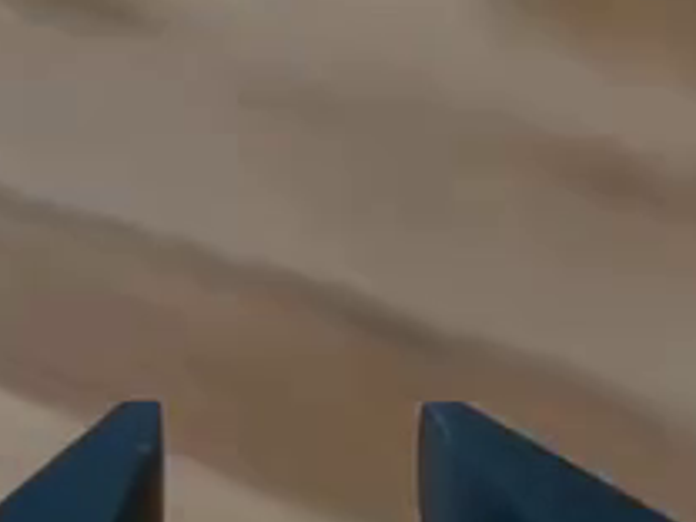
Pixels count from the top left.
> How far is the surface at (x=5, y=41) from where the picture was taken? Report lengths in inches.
The depth is 7.9 in.
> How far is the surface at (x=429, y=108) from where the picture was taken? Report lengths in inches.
The depth is 7.5 in.
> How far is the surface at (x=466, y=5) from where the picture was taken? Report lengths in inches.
The depth is 7.3 in.
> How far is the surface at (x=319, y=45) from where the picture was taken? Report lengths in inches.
The depth is 7.5 in.
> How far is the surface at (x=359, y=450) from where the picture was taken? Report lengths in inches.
The depth is 8.0 in.
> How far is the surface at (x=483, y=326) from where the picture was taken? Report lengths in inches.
The depth is 7.7 in.
